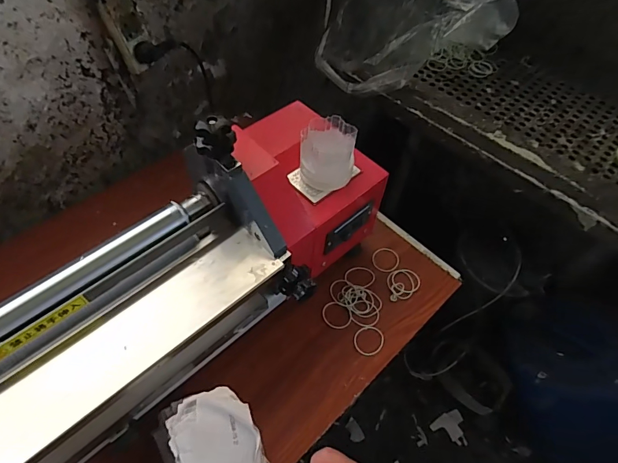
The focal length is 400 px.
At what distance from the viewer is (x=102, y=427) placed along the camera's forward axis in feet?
1.424

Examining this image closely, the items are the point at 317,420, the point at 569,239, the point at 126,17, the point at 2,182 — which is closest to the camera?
the point at 317,420

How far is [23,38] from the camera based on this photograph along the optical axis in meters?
0.635

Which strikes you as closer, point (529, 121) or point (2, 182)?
point (2, 182)

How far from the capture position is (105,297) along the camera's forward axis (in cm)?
44.9

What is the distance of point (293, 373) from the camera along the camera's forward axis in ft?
1.987

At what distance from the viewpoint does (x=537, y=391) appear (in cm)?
97.5

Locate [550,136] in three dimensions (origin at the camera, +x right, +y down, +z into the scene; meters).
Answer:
(0.494, -0.194, 0.817)

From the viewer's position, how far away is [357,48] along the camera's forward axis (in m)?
0.905

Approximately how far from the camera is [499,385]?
4.075ft

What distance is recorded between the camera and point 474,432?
1220mm

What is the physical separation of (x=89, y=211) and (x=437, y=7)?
0.826 metres

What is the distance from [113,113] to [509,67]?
0.905 meters

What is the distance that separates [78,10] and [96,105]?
0.585 ft

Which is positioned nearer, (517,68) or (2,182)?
(2,182)

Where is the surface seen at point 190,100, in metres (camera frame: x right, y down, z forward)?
(-0.283, -0.312, 0.955)

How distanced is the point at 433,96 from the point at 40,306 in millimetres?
805

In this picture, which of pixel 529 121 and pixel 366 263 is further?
pixel 529 121

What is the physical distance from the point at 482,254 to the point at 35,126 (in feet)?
3.661

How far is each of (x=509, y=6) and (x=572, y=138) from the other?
0.303 metres

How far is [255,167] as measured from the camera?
50.3cm

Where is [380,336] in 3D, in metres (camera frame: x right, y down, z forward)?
(0.115, 0.170, 0.644)

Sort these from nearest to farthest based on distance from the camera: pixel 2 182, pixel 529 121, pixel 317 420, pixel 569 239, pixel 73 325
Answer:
pixel 73 325 → pixel 317 420 → pixel 2 182 → pixel 529 121 → pixel 569 239
